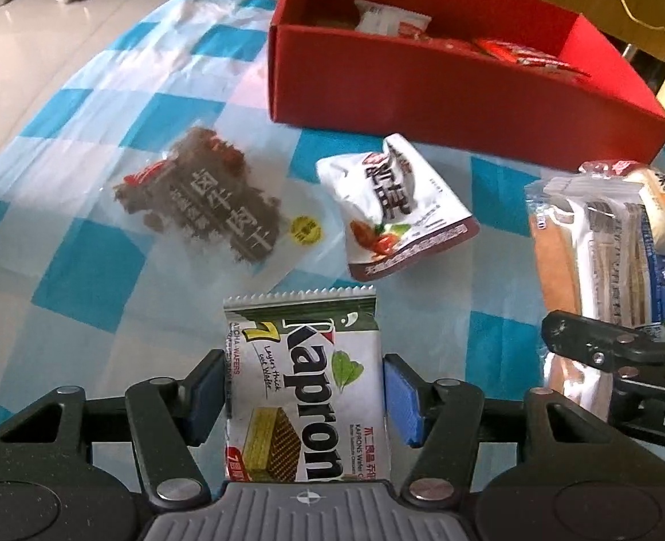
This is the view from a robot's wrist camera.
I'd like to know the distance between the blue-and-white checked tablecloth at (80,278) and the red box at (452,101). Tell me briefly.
Around 231 millimetres, point to point.

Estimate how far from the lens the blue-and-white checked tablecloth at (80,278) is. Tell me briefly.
193 millimetres from the camera.

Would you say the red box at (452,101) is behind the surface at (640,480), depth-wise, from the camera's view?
yes

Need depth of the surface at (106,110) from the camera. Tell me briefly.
It's roughly 255 millimetres from the lens.

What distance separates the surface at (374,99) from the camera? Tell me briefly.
I'd estimate 238 millimetres.

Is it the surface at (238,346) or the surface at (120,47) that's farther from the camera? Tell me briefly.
I'd go with the surface at (120,47).

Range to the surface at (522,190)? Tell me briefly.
The surface at (522,190) sits about 259 millimetres away.

